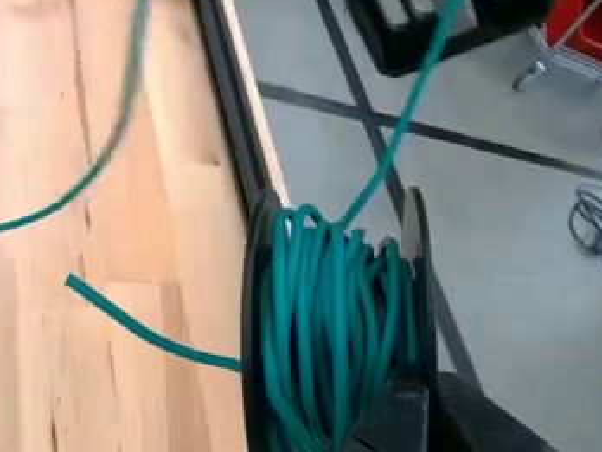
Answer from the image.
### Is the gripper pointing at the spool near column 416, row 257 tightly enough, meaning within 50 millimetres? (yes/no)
Yes

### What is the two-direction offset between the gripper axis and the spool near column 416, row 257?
2 millimetres left / 22 millimetres up

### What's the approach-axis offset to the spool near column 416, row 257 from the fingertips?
18 millimetres

